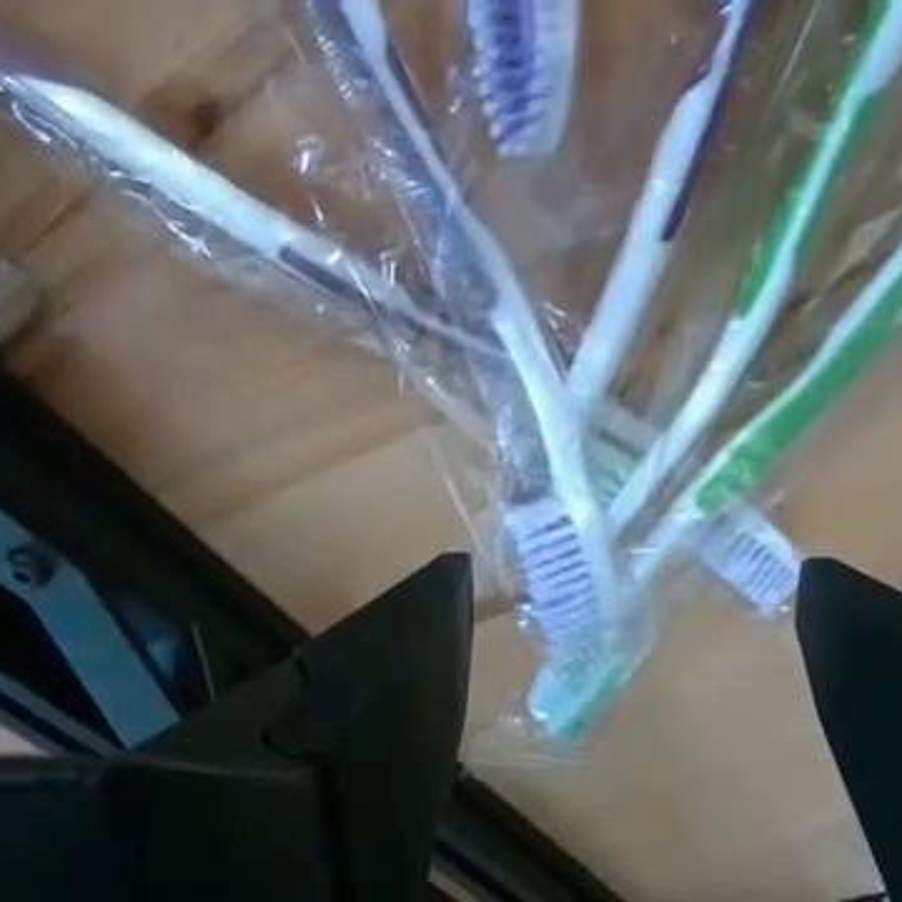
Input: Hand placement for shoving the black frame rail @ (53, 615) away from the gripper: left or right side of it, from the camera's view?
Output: right
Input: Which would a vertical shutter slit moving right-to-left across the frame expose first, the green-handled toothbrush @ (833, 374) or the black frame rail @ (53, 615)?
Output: the green-handled toothbrush
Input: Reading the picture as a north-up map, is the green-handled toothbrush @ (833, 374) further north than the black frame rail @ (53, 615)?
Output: yes
